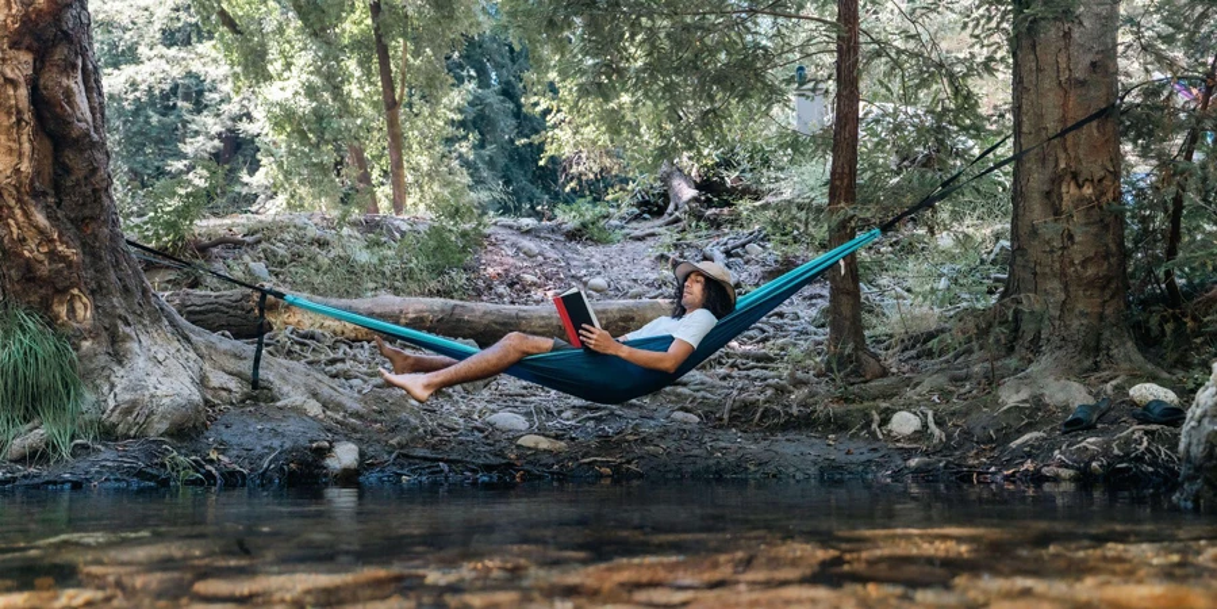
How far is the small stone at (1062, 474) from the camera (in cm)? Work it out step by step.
Endpoints: (1039, 471), (1078, 476)
Real size ≈ 12.6 cm
Size in the image = √((1078 − 1039)² + (476 − 471)²) = 39 px
Focal length ≈ 1100 px
Distance from the camera = focal length × real size ÷ size in the image = 1100 × 12.6 ÷ 39 = 355.4 cm
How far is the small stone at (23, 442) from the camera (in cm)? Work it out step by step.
Endpoints: (4, 456), (47, 434)
Real size ≈ 16.2 cm
Size in the image = √((47 − 4)² + (456 − 434)²) = 48 px
Distance from the camera = focal length × real size ÷ size in the image = 1100 × 16.2 ÷ 48 = 371.2 cm
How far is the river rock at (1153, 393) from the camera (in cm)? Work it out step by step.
Endpoints: (1128, 395), (1176, 394)
Real size ≈ 16.4 cm
Size in the image = √((1176 − 1128)² + (395 − 394)²) = 48 px
Distance from the camera = focal length × real size ÷ size in the image = 1100 × 16.4 ÷ 48 = 375.8 cm
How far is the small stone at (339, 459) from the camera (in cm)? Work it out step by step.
Endpoints: (342, 441), (342, 478)
Real size ≈ 13.4 cm
Size in the image = 478 − 441 = 37 px
Distance from the camera = focal length × real size ÷ size in the image = 1100 × 13.4 ÷ 37 = 398.4 cm
